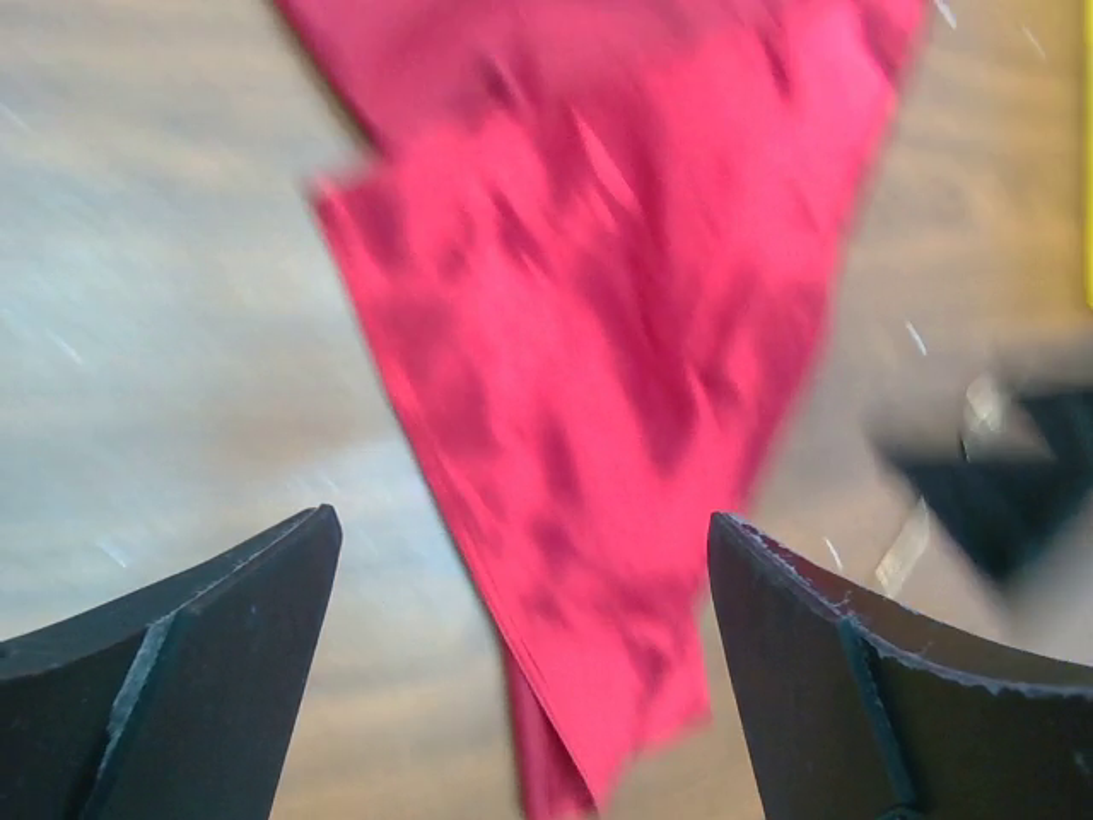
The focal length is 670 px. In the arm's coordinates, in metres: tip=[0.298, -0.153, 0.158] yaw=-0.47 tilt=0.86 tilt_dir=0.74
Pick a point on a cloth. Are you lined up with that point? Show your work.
Cloth: at (586, 243)
Where the gripper would land, going straight down: (402, 454)
Error right in the image ≈ 0.085 m
Error up in the image ≈ 0.096 m
Image right, in the arm's axes = (cos(yaw), sin(yaw)) = (cos(-0.47), sin(-0.47)) = (0.892, -0.453)
Image up, in the arm's axes = (-sin(yaw), cos(yaw)) = (0.453, 0.892)
Move = error right × image right + error up × image up = 0.085 × (0.892, -0.453) + 0.096 × (0.453, 0.892) = (0.119, 0.047) m
Goal = tip + move = (0.298, -0.153) + (0.119, 0.047) = (0.417, -0.106) m
Distance to move = √(0.119² + 0.047²) = 0.128 m
Lined up (within 0.02 m)? 0.128 ≥ 0.02, so no
